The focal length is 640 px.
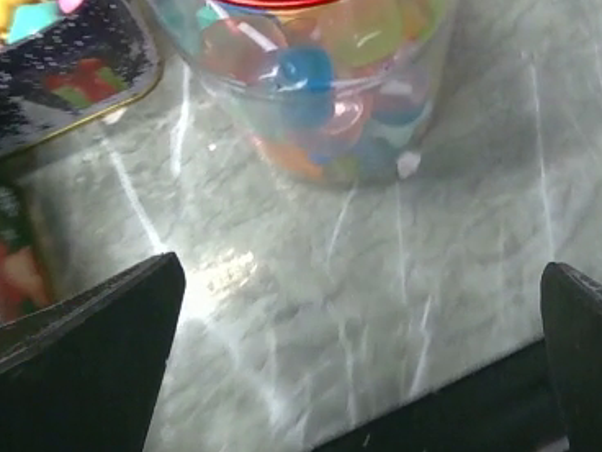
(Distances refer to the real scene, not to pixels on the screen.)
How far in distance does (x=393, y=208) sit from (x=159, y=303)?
10.1 cm

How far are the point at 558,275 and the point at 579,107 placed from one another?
11.0 cm

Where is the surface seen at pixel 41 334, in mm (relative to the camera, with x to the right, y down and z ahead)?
(-39, 16, 103)

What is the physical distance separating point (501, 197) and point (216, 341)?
10.8cm

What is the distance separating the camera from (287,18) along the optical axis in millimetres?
114

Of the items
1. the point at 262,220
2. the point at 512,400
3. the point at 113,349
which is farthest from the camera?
the point at 262,220

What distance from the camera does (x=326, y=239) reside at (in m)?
0.22

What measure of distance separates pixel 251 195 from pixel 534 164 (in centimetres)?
9.9

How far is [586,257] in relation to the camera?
0.679ft

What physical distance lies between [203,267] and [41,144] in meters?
0.07

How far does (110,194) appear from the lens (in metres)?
0.23

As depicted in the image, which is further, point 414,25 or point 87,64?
point 87,64

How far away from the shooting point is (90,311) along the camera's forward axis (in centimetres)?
11.4

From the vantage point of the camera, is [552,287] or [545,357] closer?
[552,287]

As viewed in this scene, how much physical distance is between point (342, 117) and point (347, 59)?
0.095 feet

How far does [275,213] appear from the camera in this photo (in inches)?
8.83

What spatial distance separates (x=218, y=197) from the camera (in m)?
0.23

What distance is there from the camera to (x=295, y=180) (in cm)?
22.5

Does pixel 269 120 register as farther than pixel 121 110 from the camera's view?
No

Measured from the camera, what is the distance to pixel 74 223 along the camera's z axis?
0.23 metres

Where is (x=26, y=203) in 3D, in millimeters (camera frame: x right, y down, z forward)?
(-94, -8, 234)

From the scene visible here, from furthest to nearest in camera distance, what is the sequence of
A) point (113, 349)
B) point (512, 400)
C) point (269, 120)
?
point (512, 400)
point (269, 120)
point (113, 349)

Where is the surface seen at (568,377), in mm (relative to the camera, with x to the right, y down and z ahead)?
(53, 30, 122)
